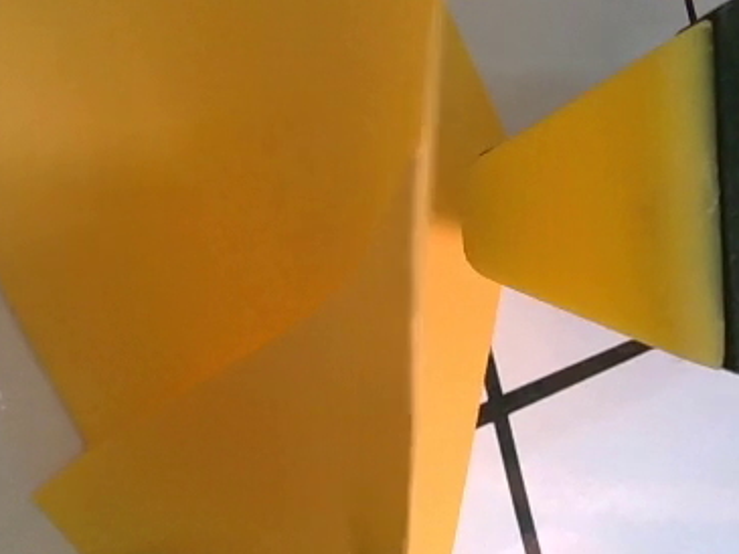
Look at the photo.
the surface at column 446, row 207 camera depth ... 148 millimeters
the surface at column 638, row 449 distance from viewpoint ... 173 millimeters
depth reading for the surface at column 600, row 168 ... 91 millimeters
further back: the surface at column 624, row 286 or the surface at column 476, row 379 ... the surface at column 476, row 379
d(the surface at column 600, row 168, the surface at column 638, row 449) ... 102 millimeters
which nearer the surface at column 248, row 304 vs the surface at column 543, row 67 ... the surface at column 248, row 304
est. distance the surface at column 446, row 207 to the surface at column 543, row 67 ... 45 millimeters
